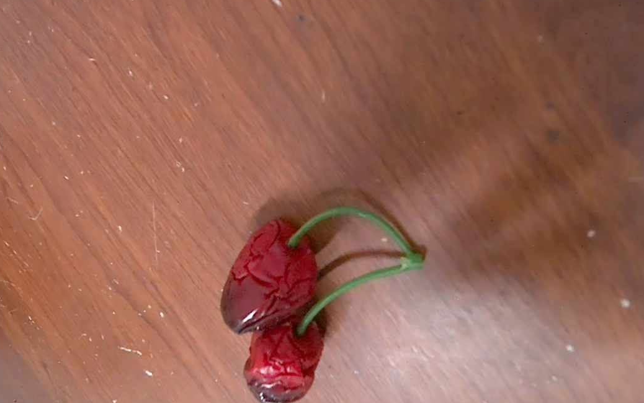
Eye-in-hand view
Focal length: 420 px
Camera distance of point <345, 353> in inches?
5.7 in

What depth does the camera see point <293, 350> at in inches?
4.9 in

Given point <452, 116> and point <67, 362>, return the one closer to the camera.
point <452, 116>

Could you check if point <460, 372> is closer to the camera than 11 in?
yes

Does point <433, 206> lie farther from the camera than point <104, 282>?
no

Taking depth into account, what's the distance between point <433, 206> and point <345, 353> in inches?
2.4 in

